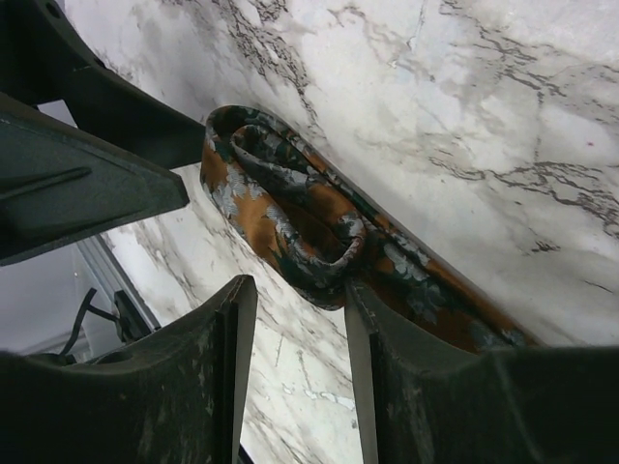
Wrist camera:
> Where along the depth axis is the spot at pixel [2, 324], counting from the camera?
60.0 cm
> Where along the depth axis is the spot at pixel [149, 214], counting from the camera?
14.9 cm
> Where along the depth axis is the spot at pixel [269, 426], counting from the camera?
27.9 cm
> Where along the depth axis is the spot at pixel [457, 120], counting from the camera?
12.9 cm
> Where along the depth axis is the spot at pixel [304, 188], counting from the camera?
16.1 cm
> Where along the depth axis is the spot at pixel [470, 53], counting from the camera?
12.1 cm
